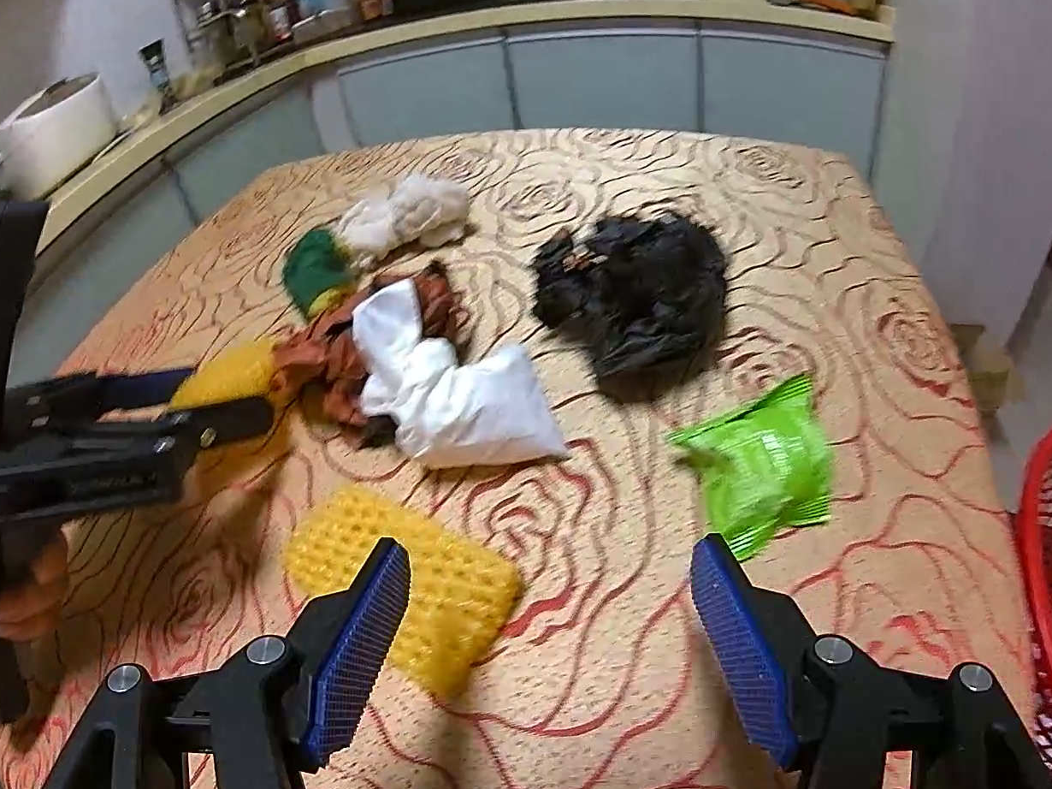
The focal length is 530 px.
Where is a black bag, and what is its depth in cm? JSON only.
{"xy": [641, 300], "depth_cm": 19.3}
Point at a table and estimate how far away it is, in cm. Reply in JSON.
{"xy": [213, 582], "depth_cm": 17.6}
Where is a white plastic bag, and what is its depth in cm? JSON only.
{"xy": [462, 403], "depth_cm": 17.7}
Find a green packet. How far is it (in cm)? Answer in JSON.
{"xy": [761, 463], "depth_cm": 16.2}
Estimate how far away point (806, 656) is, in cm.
7.4
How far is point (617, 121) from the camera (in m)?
0.907
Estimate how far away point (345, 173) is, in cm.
46.2
